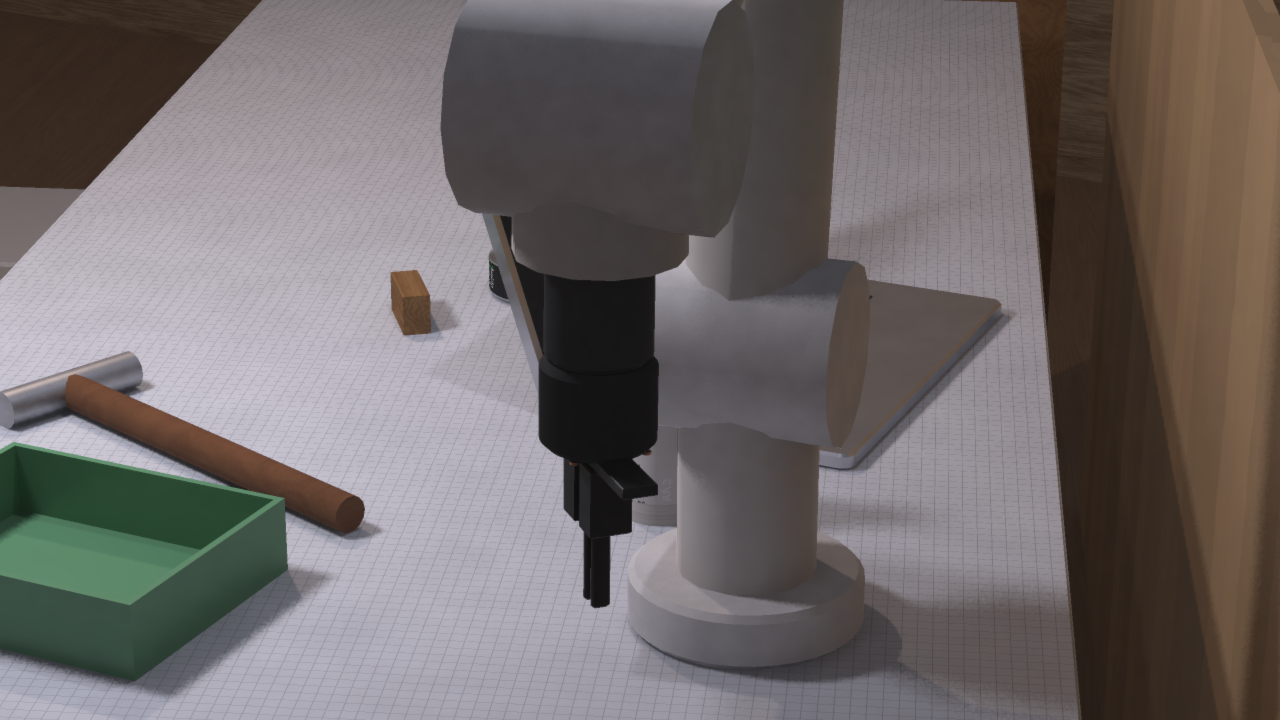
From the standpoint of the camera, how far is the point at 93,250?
2.318m

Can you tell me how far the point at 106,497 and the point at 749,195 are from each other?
49.5 centimetres

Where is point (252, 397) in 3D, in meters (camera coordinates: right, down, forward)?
(-0.279, 0.027, 2.019)

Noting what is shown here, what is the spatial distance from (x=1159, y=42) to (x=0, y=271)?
53.18 inches

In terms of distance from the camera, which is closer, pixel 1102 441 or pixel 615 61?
pixel 615 61

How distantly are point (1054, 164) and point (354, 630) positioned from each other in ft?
6.168

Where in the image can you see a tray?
[121, 556]

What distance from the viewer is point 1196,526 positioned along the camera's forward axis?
202.0cm

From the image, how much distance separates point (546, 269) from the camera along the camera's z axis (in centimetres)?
129.0

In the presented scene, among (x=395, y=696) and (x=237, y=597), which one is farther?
(x=237, y=597)

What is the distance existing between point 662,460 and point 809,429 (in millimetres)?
227

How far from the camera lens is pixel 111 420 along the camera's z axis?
6.384ft

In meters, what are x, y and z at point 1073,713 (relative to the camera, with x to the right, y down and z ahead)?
(0.244, 0.199, 1.582)

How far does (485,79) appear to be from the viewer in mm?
1256

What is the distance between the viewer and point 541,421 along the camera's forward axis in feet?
4.407

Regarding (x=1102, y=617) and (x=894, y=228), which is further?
(x=1102, y=617)

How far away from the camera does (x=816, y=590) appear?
1.648 meters

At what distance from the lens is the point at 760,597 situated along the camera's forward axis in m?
1.640
